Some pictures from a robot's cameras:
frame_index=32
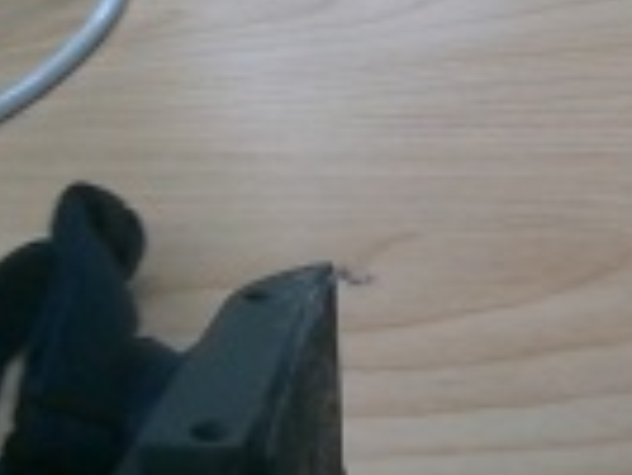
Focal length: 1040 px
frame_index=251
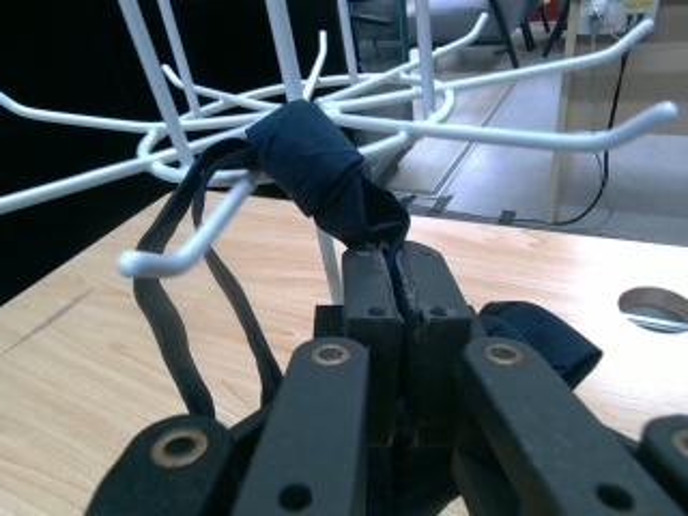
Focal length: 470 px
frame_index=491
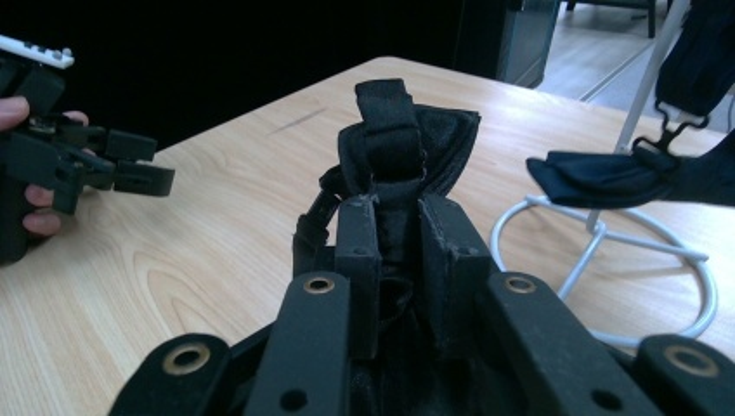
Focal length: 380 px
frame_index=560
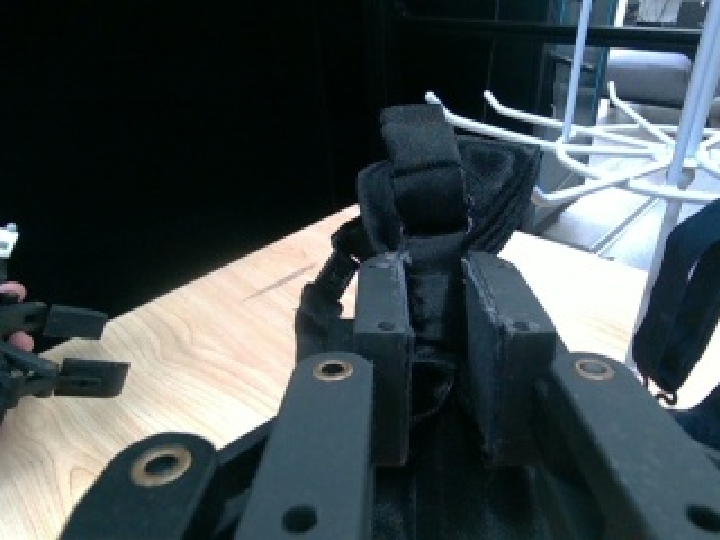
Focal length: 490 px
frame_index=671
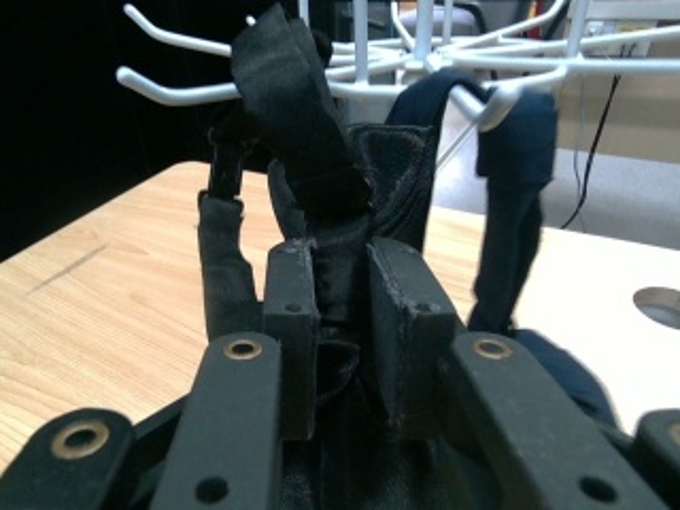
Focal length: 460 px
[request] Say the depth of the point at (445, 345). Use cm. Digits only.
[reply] 7.8
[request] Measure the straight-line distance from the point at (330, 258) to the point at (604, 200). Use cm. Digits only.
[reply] 196.0
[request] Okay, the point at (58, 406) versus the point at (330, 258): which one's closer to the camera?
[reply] point at (330, 258)
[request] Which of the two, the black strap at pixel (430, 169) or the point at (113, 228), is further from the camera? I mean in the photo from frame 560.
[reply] point at (113, 228)
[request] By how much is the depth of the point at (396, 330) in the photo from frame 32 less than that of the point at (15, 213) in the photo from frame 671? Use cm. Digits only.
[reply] 84.1
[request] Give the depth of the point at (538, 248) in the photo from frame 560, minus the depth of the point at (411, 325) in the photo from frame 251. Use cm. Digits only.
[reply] 44.2
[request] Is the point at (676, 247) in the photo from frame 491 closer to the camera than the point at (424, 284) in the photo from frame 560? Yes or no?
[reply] no
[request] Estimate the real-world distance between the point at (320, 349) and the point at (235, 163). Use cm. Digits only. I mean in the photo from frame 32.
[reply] 15.9
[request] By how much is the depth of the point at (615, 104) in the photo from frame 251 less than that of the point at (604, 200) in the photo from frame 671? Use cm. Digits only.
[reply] 57.2
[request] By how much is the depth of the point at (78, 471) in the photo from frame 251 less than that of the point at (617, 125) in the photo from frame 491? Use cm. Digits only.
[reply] 10.9
